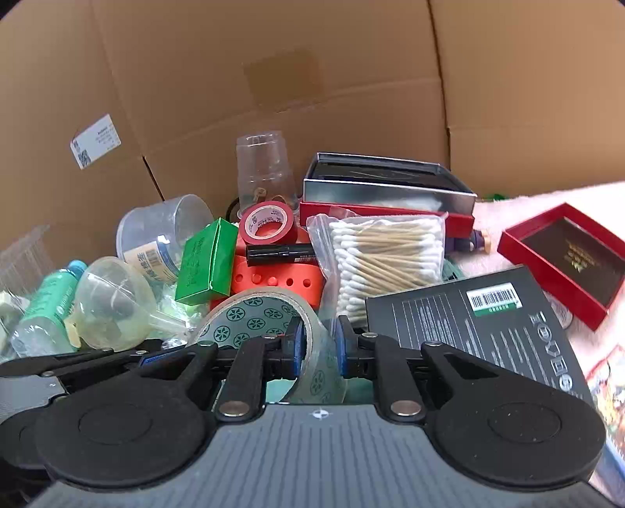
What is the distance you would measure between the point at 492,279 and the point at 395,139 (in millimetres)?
201

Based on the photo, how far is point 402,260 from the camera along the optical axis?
0.185m

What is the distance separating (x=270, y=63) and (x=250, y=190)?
0.127 metres

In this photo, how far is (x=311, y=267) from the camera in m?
0.218

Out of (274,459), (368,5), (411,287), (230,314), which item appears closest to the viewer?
(274,459)

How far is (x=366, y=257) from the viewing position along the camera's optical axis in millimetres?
189

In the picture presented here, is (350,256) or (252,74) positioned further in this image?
(252,74)

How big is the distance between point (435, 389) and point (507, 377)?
0.021 meters

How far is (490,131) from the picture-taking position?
276mm

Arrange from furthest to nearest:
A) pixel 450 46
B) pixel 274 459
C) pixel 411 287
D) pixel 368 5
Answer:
pixel 450 46, pixel 368 5, pixel 411 287, pixel 274 459

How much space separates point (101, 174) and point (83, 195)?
51 millimetres

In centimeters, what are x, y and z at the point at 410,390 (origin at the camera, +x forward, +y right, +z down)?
(6.4, 2.2, 3.3)

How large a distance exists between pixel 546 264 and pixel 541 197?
0.193 metres

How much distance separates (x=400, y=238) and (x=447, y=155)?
17.7 centimetres

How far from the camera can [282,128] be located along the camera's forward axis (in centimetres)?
27.1

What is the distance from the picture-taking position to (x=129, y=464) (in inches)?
1.29

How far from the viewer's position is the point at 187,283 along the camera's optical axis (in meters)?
0.218

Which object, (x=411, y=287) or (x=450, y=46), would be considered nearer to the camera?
(x=411, y=287)

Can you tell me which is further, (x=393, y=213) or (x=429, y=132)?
(x=429, y=132)

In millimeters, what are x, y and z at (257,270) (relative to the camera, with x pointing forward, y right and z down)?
(222, -49, 13)

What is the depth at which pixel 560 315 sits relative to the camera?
0.136 m

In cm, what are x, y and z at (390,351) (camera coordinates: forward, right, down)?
(8.8, 2.2, 3.1)

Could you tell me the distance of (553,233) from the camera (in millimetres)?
201
